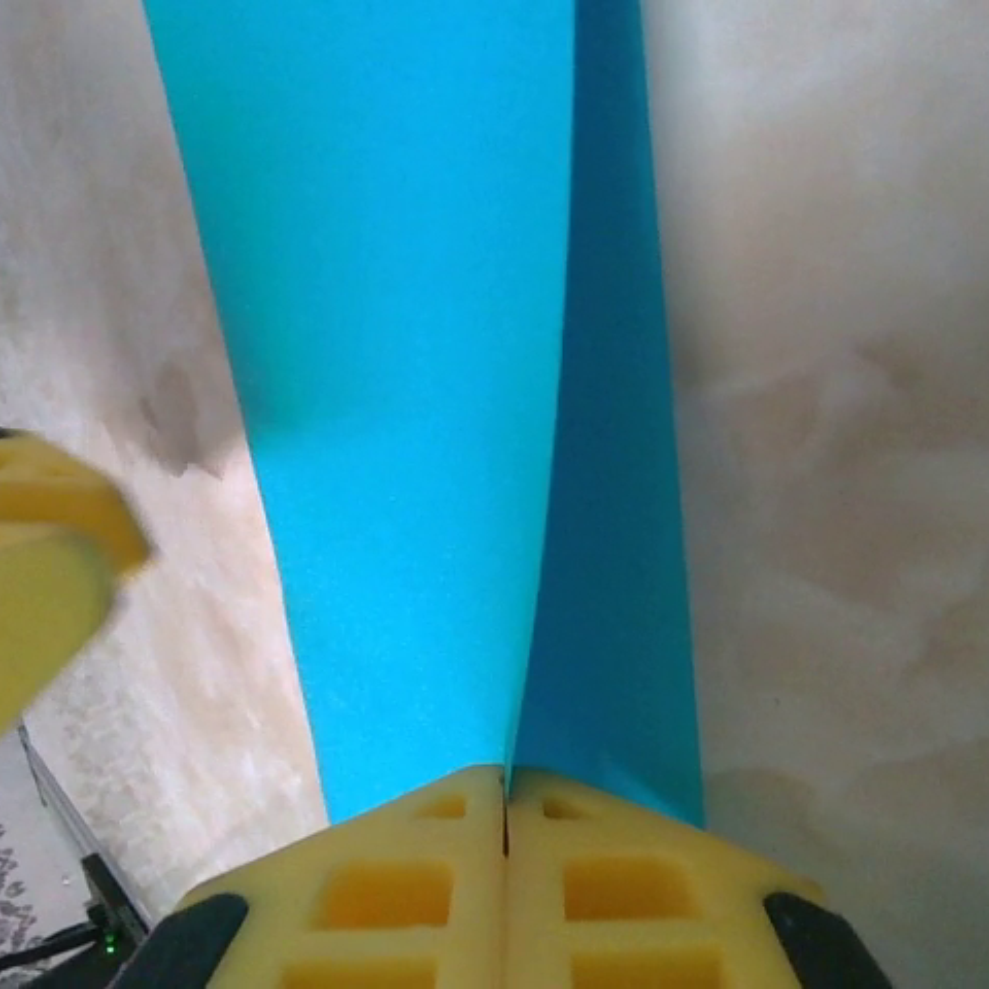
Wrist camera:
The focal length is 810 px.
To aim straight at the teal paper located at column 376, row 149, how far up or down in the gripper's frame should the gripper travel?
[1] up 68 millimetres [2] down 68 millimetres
1
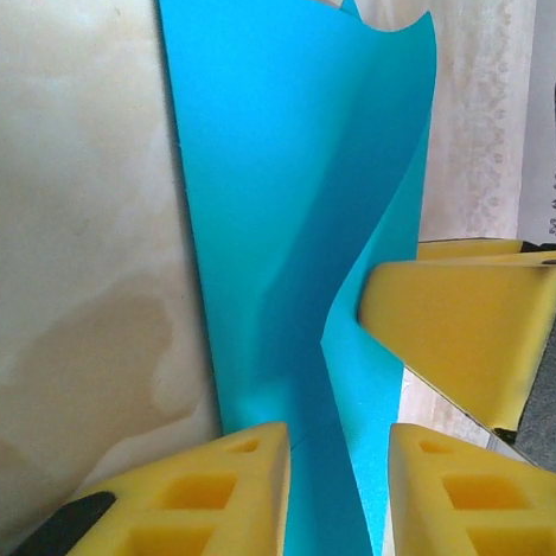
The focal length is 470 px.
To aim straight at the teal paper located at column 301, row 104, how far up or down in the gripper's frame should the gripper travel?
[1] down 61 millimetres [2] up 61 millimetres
2
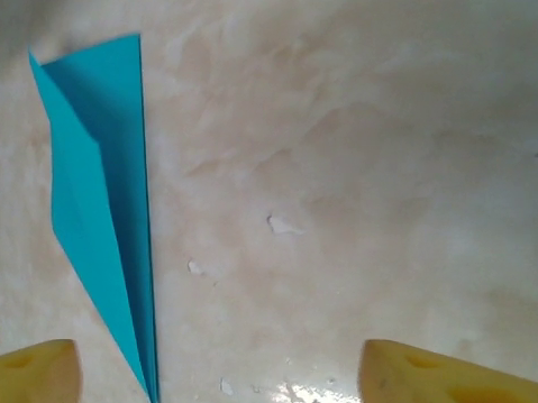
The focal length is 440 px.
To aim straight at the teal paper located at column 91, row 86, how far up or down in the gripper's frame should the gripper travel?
up 18 millimetres
